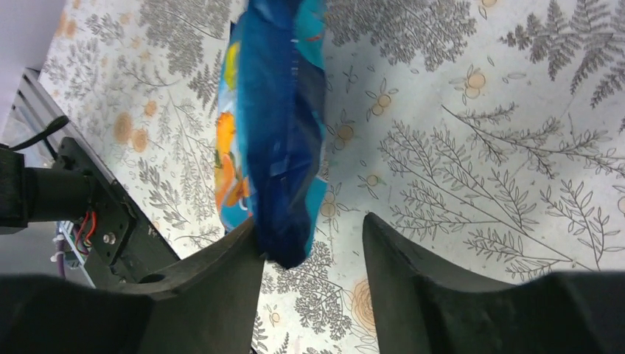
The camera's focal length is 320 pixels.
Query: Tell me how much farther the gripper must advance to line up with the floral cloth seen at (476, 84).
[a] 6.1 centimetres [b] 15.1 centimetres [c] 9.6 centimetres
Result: [c]
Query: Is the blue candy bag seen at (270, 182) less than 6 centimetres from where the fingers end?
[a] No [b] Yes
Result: [b]
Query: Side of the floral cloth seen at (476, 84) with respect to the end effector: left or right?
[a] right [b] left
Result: [a]
